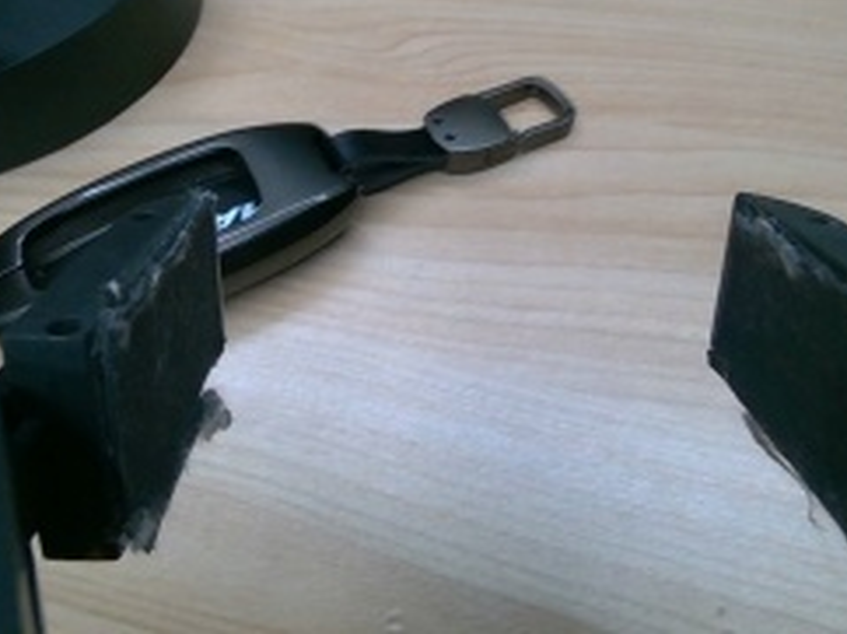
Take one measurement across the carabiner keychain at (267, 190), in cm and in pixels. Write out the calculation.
Actual span ≈ 3.4 cm
Edge pixels: (248, 132), (292, 265)
Span in the image = √((292 - 248)² + (265 - 132)²) = 140 px
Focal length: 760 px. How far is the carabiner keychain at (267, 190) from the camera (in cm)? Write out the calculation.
Depth = focal length × actual span / span in the image = 760 × 3.4 / 140 = 18.5 cm
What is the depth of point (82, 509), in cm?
7.1
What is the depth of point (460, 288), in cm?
17.8
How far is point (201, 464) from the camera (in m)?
0.15
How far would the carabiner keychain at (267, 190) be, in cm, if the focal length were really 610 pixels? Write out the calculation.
Depth = focal length × actual span / span in the image = 610 × 3.4 / 140 = 14.8 cm
